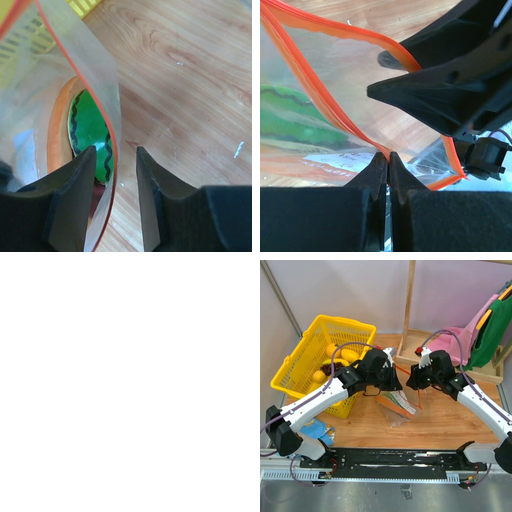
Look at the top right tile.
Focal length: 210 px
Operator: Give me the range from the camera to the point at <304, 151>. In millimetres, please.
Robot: 313 mm
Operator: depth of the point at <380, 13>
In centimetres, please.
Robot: 38.4 cm
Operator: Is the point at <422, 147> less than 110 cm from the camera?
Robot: yes
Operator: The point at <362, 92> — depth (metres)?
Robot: 0.385 m
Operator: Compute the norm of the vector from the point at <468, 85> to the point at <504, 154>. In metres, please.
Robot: 0.357 m
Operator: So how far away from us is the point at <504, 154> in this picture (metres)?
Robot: 0.400 m
